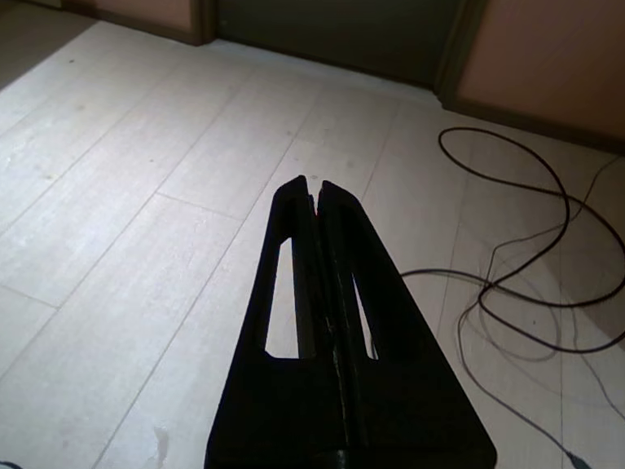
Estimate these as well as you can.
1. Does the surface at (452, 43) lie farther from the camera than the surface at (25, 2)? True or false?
False
